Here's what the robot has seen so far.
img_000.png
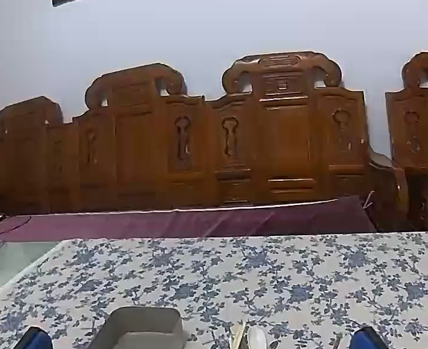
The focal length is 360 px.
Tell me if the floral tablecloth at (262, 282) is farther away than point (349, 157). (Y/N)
N
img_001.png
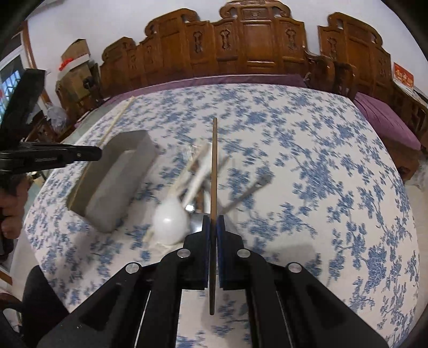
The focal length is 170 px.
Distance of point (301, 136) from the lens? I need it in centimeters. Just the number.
29.8
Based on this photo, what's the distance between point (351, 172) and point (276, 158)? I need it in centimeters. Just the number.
15.0
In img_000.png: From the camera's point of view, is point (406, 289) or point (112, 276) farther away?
point (112, 276)
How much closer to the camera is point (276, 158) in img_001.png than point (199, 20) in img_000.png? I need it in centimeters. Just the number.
132.8
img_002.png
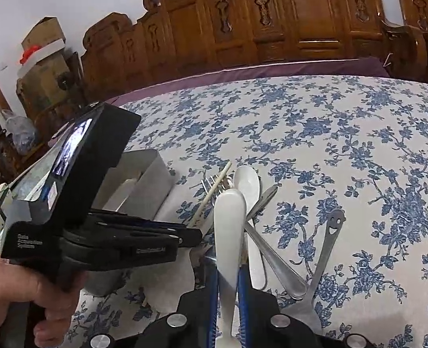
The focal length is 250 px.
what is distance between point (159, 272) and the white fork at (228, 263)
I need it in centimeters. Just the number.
16.3
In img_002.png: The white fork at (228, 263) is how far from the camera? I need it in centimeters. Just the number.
10.7
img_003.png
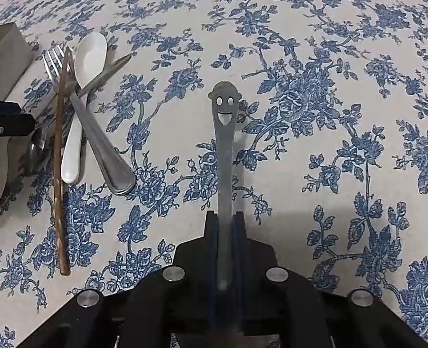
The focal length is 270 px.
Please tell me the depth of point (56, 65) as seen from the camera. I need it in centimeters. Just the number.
24.4
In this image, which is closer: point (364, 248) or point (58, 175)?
point (364, 248)
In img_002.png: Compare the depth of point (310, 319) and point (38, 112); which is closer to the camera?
point (310, 319)
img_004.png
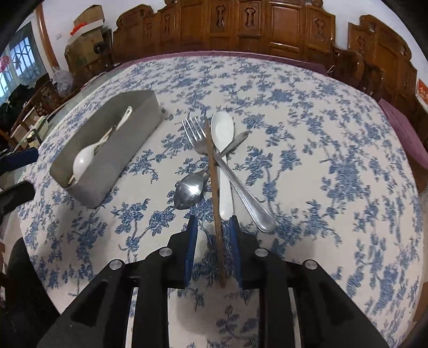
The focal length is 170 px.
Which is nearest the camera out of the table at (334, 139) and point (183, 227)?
point (183, 227)
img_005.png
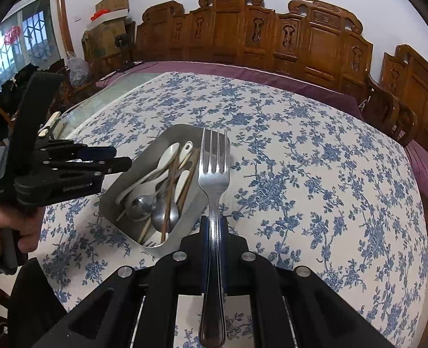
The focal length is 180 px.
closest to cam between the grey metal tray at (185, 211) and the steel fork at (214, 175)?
steel fork
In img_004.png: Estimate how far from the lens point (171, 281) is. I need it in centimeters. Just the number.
6.3
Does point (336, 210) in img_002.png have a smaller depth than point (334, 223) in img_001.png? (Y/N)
N
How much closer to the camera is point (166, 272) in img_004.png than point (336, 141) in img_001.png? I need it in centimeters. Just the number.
20.6
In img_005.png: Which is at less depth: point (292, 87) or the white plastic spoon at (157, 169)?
white plastic spoon at (157, 169)
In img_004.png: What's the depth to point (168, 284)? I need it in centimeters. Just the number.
6.4
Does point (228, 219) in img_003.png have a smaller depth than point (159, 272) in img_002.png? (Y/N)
Y
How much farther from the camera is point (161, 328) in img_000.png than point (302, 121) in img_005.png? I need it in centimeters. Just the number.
16.0
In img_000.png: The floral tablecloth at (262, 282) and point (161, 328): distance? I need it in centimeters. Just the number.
24.3
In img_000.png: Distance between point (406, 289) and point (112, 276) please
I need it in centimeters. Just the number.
64.0
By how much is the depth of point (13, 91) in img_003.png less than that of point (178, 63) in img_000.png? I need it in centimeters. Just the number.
142.3
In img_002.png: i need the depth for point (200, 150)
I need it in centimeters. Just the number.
41.2
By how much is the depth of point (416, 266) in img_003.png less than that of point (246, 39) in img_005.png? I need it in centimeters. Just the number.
85.1
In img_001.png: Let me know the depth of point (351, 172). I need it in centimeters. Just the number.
21.9
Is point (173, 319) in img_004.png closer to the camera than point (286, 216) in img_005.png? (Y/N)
Y
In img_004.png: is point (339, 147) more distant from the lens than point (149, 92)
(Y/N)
N
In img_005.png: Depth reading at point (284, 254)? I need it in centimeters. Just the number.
20.6
